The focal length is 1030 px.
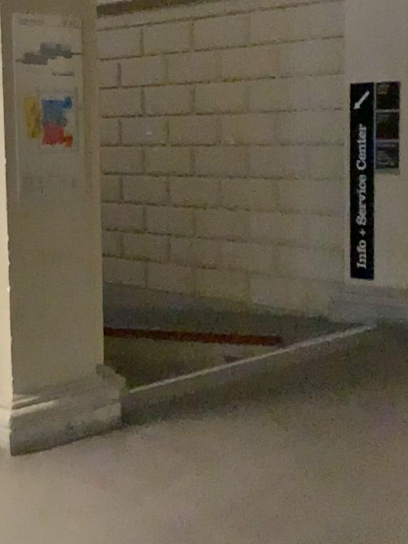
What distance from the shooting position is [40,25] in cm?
489

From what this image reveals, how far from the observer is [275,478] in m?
4.46

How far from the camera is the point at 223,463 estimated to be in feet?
15.2

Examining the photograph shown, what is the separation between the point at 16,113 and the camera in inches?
188

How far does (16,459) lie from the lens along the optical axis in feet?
15.7

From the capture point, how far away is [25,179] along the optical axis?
4.85 meters
